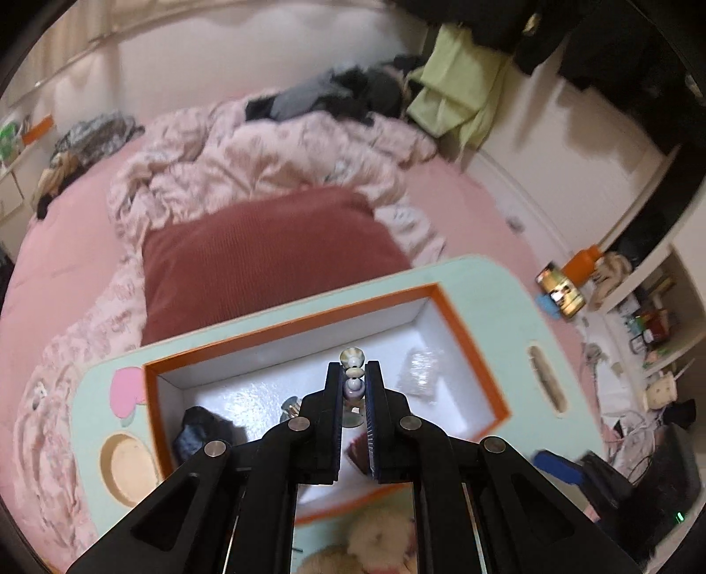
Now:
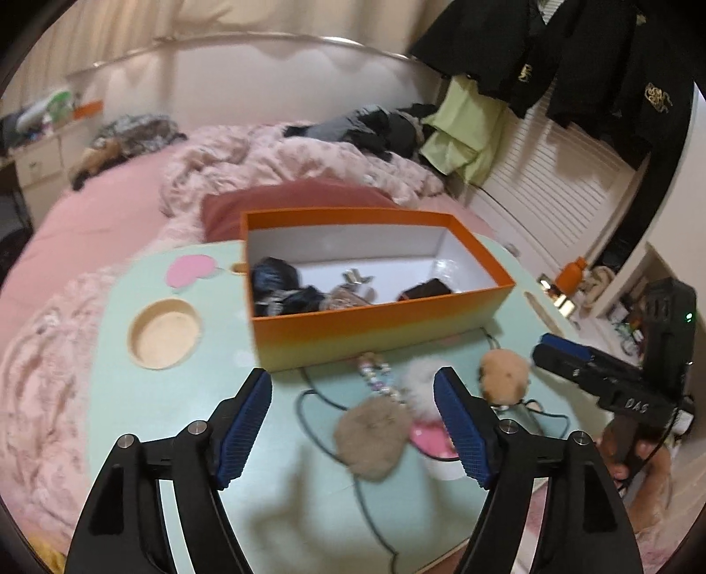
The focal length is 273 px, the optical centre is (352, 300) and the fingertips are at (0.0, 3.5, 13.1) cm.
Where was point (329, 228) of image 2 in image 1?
[262, 346]
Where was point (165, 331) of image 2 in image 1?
[128, 462]
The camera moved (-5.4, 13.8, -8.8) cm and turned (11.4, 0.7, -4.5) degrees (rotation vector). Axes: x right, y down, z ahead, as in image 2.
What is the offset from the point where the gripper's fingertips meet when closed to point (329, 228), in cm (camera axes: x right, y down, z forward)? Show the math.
Match in image 1: (262, 346)
Lens distortion: small
With the camera's turn undone = (262, 346) rotated by (-11.4, -0.7, 4.5) degrees = (248, 397)
Parallax in y = 397 - 228 = 169 px
Pixels from centre = 397 - 300 = 97 px
Depth = (focal length * move down - pixels from centre * move ahead) / parallax = (273 * 13.8 - 97 * (-8.8)) / 169 = (3767.4 - (-853.6)) / 169 = 4621 / 169 = 27.3 cm
Right of the camera ~ -2.4 cm
Down from the camera ~ -7.4 cm
From the fingertips = (right, down, depth) - fingertips = (-2.4, -7.4, 27.3) - (0.0, 3.5, 13.1) = (-2.4, -10.9, 14.2) cm
If I closed now, would that point be between the fingertips? no
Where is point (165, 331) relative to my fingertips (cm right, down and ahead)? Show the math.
Match in image 1: (128, 462)
Lens distortion: too large to triangulate
Depth by eye ~ 21.2 cm
Right of the camera ~ -17.7 cm
Down from the camera ~ 2.9 cm
From the fingertips = (right, down, depth) - fingertips = (-17.7, 2.9, 21.2) - (0.0, 3.5, 13.1) = (-17.7, -0.6, 8.1) cm
If I closed now, would that point be between the fingertips? no
